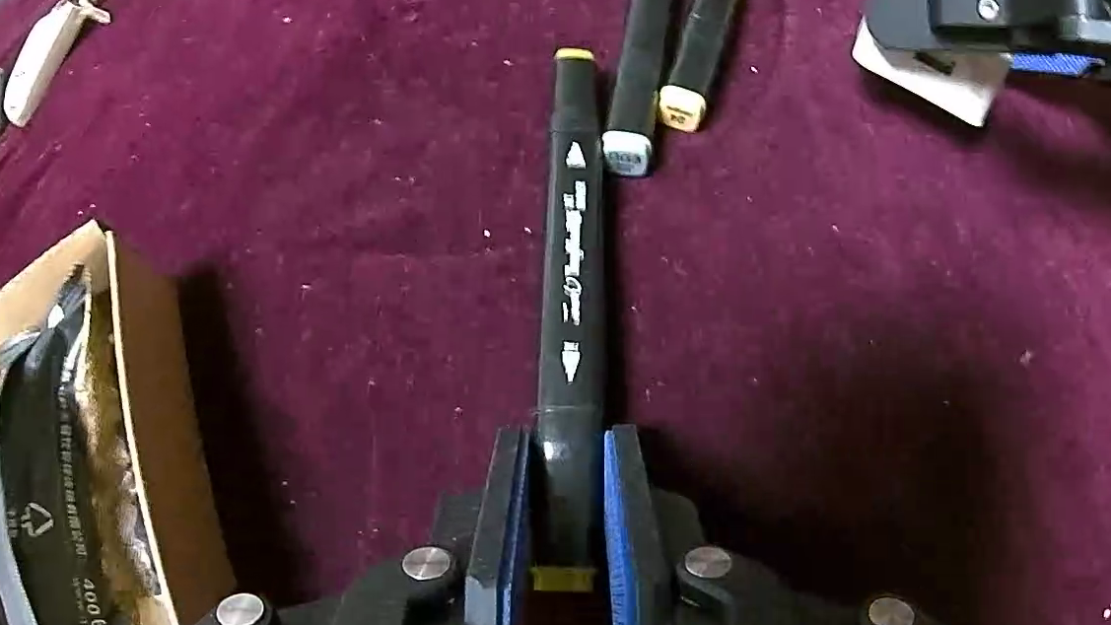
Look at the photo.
- how far is the long black marker at <570, 418> from the cardboard box at <165, 471> in real life
(Unit: mm) No need to be exact. Format: JSON
- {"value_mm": 92}
- How wide is the long black marker at <570, 418>, so I know how far to open the claw, in mm? No need to be exact. Format: JSON
- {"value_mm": 13}
- Camera-to-long black marker at <570, 418> range, in mm? No need to be exact. Format: JSON
- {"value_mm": 121}
